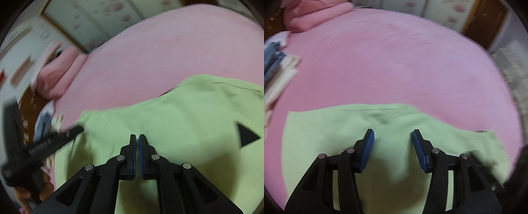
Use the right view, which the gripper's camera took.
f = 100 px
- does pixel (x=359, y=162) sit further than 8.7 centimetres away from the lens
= No
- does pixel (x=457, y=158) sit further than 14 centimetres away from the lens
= No
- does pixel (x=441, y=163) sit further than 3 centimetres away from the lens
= Yes
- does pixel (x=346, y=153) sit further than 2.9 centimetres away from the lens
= Yes
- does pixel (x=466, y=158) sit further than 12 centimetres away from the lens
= No
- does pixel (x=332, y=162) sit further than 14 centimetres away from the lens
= No
